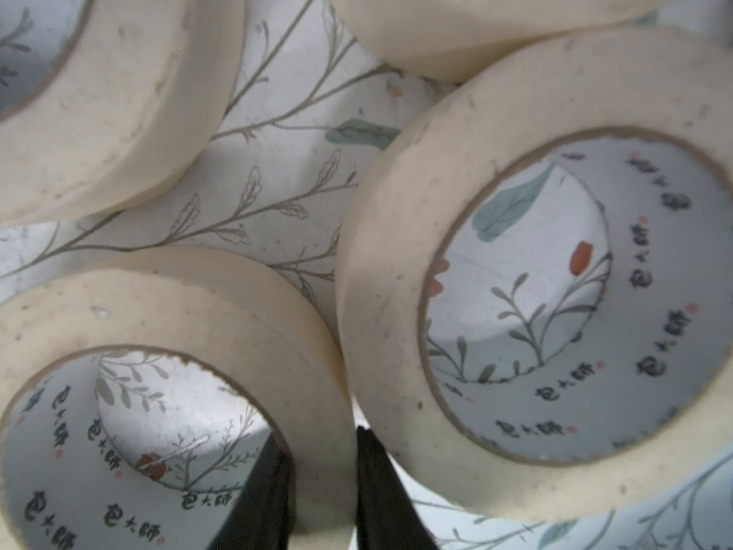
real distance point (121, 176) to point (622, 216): 14.7 cm
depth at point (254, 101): 9.2 cm
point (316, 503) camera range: 7.9 cm
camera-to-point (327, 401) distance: 7.5 cm
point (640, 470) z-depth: 9.8 cm
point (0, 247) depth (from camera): 8.9 cm
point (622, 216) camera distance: 11.2 cm
